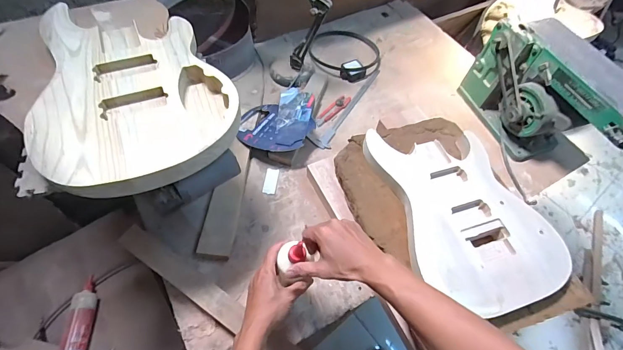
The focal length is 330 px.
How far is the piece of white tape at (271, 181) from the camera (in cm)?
86.2
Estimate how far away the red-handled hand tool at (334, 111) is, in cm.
100.3
